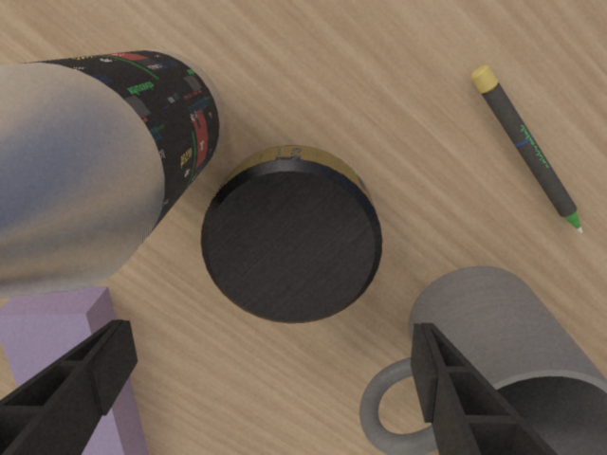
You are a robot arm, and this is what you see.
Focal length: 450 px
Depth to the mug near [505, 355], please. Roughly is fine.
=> approximately 0.18 m
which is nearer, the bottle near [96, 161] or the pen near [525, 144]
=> the bottle
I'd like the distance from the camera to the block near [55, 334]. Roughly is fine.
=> approximately 0.24 m
